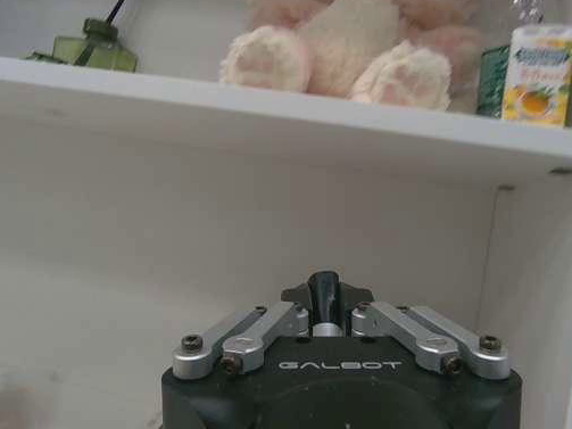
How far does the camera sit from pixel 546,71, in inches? 11.2 in.
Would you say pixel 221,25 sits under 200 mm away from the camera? No.
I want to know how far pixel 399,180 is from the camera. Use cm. 49.1 cm.
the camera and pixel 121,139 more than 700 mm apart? No.
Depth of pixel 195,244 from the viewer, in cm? 53.2 cm.
